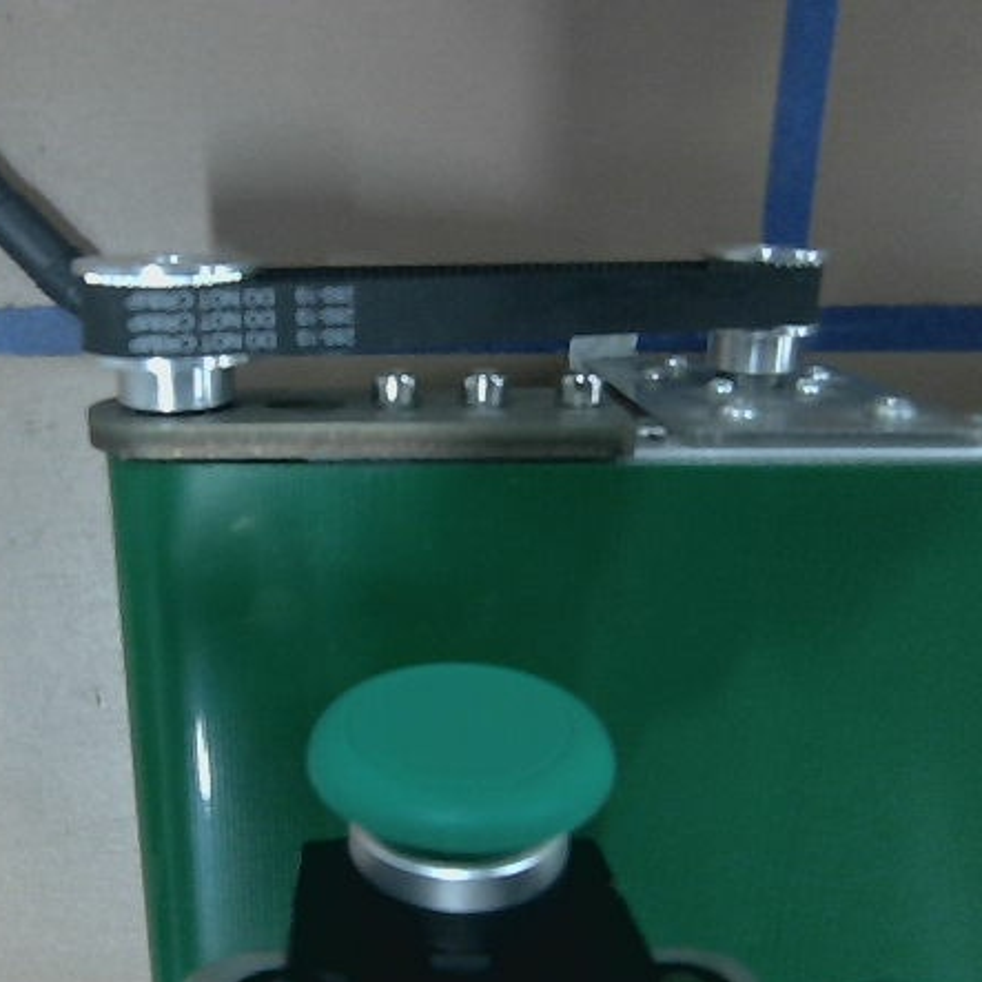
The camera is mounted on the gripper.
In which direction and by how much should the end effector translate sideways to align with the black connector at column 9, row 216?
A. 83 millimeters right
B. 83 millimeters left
B. 83 millimeters left
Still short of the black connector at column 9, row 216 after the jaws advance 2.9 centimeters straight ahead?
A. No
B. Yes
B. Yes
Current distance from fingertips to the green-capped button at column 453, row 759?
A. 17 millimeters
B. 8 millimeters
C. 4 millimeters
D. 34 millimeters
D. 34 millimeters
